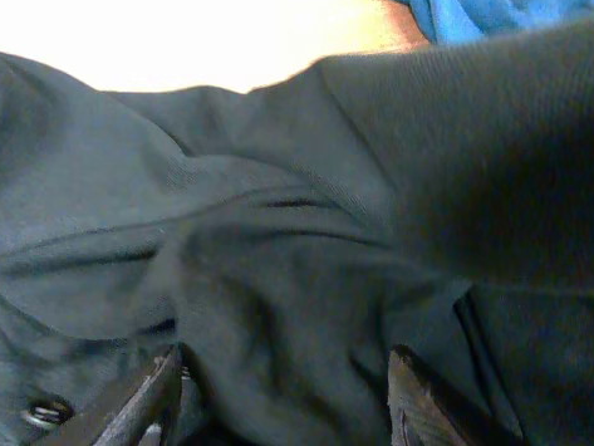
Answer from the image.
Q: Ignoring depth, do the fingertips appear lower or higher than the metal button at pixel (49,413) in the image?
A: In the image, the fingertips appear higher than the metal button at pixel (49,413).
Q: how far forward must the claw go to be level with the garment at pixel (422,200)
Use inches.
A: Something like 2.1 in.
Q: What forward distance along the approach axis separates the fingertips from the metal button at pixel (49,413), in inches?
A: Still 0.3 in.
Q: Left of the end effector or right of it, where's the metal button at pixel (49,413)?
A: Going by the photo, left.
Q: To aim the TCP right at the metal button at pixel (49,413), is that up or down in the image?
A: The answer is down.
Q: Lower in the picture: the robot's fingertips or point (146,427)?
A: Point (146,427) is lower in the picture.
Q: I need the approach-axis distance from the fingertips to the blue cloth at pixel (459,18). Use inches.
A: That'd be 8.6 in.
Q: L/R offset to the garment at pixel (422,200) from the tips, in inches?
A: Looks like 1.8 in to the right.
